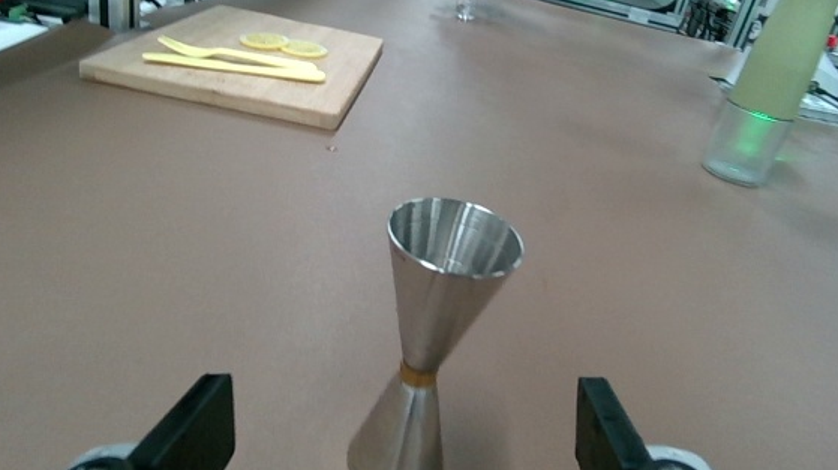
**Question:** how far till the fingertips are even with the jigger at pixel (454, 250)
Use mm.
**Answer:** Something like 51 millimetres.

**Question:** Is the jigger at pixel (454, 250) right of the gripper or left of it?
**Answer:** Hmm, right.

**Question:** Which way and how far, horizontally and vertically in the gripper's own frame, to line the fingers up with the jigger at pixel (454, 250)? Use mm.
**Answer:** Move the gripper 14 millimetres to the right and 28 millimetres up.

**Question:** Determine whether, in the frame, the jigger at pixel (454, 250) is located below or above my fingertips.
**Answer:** The jigger at pixel (454, 250) appears above the fingertips in the frame.

